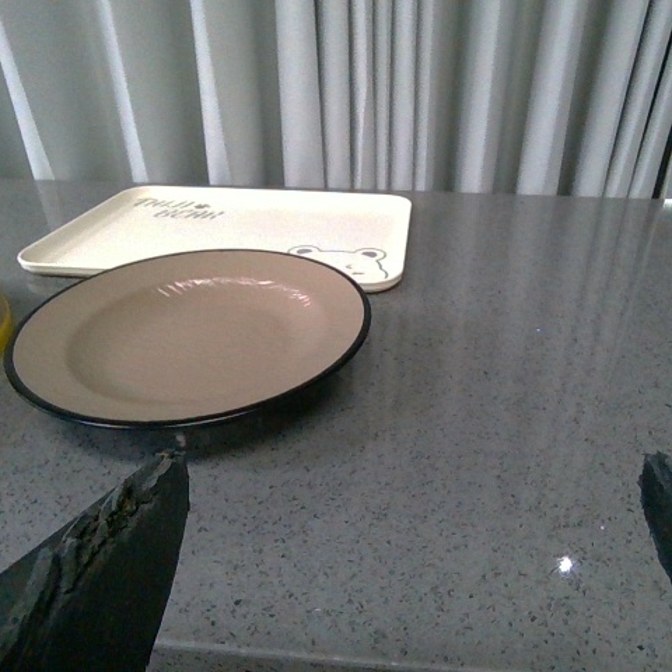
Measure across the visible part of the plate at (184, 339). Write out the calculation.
Real size ≈ 21.4 cm
Opposite edges: (6, 357), (368, 321)
Apparent size = sqrt((368 - 6)^2 + (357 - 321)^2) = 364 px
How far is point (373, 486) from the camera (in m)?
0.299
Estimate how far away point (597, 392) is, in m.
0.375
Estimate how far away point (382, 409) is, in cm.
35.7
